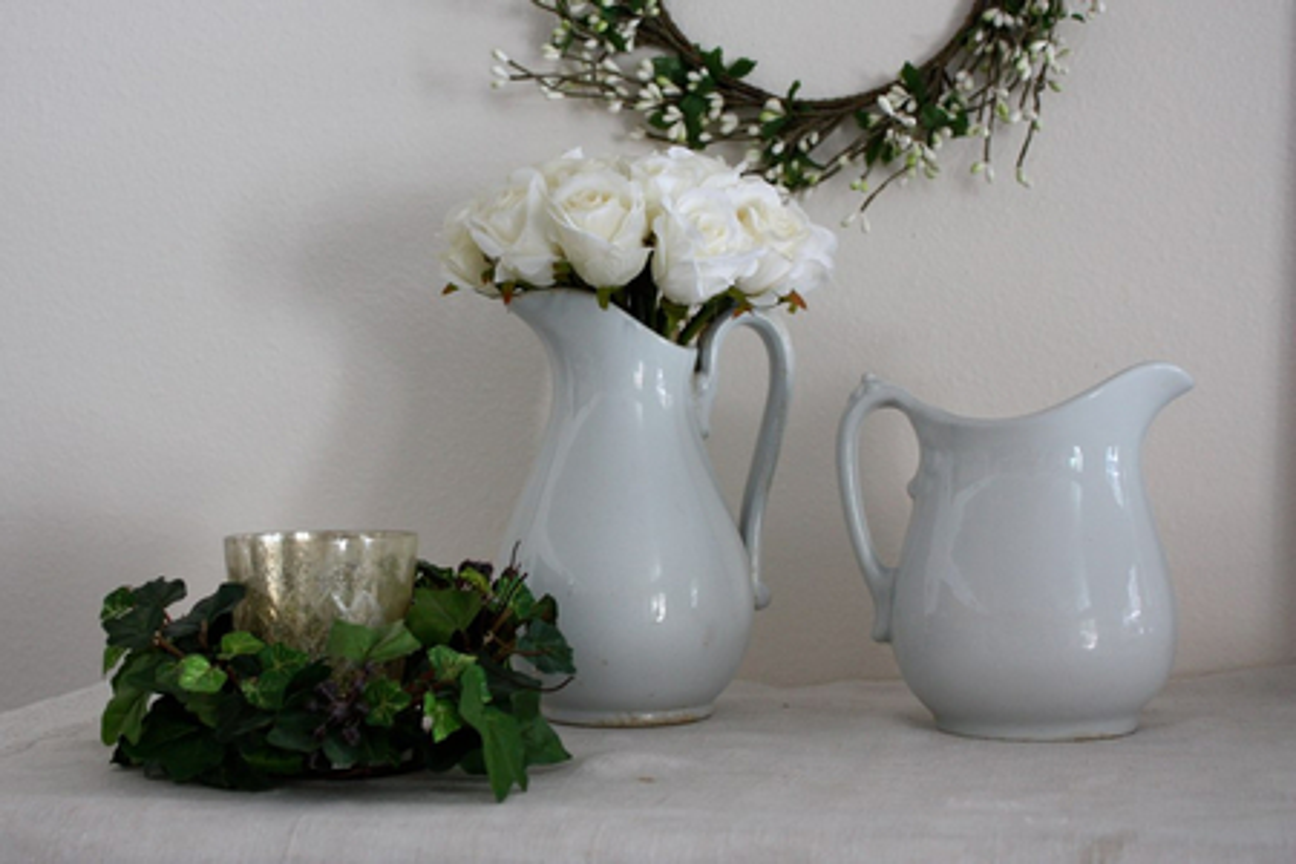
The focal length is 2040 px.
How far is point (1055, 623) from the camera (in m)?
1.29
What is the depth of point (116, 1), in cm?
177.1
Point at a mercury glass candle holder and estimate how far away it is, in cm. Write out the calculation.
Position in the image: (321, 583)
Edge pixels: (231, 580), (413, 571)
Size in the image = √((413 − 231)² + (580 − 571)²) = 182 px
True size ≈ 11.2 cm
Depth = focal length × true size ÷ size in the image = 2040 × 11.2 ÷ 182 = 125.5 cm
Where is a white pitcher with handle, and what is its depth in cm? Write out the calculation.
Position in the image: (640, 514)
Edge pixels: (629, 318), (652, 721)
Size in the image = √((652 − 629)² + (721 − 318)²) = 404 px
True size ≈ 27.7 cm
Depth = focal length × true size ÷ size in the image = 2040 × 27.7 ÷ 404 = 139.9 cm
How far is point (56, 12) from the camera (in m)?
1.77
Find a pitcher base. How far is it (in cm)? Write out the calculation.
Position in the image: (1041, 730)
Edge pixels: (937, 727), (1136, 727)
Size in the image = 1136 − 937 = 199 px
True size ≈ 12.9 cm
Depth = focal length × true size ÷ size in the image = 2040 × 12.9 ÷ 199 = 132.2 cm
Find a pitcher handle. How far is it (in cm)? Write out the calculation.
Position in the image: (767, 421)
Edge pixels: (744, 315), (761, 606)
Size in the image = √((761 − 744)² + (606 − 315)²) = 291 px
True size ≈ 21.3 cm
Depth = focal length × true size ÷ size in the image = 2040 × 21.3 ÷ 291 = 149.3 cm
